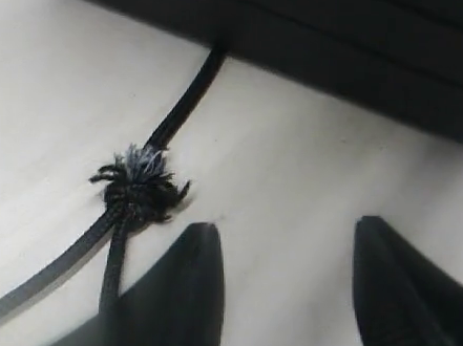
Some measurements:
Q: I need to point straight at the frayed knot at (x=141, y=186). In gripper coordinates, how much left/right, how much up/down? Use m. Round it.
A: Left 0.07 m / down 0.03 m
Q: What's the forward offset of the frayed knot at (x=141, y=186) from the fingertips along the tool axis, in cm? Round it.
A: About 11 cm
